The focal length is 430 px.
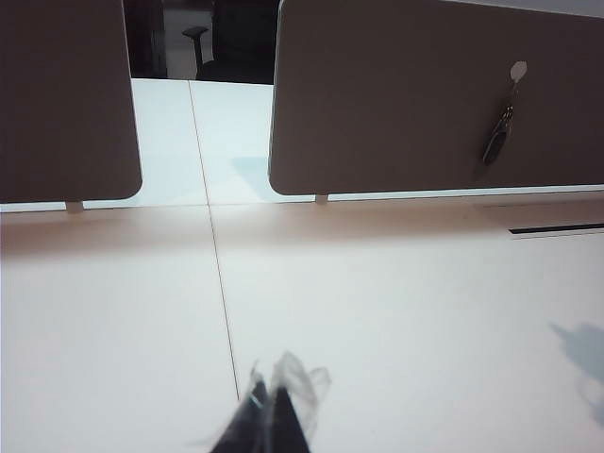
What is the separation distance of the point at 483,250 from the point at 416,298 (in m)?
0.197

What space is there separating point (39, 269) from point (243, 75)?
2.171m

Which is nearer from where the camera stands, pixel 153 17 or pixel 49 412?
pixel 49 412

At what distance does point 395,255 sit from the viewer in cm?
67.2

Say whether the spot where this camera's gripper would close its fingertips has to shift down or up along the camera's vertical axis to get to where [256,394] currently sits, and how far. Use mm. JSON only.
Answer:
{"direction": "down", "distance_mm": 133}

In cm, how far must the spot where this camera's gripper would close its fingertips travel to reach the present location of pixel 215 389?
37.6

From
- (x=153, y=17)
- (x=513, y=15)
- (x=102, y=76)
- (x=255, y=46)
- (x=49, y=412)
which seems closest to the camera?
(x=49, y=412)

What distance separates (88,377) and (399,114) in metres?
0.571

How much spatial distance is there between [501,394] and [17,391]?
49.7 centimetres

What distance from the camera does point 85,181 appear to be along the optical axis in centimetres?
63.5

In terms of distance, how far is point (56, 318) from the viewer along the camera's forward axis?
490mm

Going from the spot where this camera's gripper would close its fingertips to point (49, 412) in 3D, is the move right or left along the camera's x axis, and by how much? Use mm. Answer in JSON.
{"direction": "left", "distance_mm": 232}

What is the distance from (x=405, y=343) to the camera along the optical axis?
52.1 cm

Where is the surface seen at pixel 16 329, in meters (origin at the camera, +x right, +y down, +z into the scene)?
(-0.322, 0.112, 0.471)

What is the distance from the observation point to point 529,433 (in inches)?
17.21

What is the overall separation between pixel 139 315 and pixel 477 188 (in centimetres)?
65.9

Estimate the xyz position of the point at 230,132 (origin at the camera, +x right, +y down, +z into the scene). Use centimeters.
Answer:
(-18.6, -22.3, 100.6)

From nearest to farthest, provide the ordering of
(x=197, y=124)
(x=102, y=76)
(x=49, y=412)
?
1. (x=49, y=412)
2. (x=102, y=76)
3. (x=197, y=124)

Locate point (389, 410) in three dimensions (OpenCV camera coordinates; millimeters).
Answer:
(81, 187, 442)

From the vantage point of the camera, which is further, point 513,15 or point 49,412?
point 513,15

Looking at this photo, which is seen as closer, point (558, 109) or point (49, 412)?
point (49, 412)

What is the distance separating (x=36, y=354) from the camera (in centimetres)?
44.8

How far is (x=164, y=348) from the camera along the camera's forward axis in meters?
0.473

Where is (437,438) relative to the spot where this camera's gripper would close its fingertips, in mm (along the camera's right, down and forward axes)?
(134, 168, 326)

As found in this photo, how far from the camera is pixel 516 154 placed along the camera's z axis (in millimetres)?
828

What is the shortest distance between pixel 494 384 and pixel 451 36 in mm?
498

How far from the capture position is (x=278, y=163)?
2.303ft
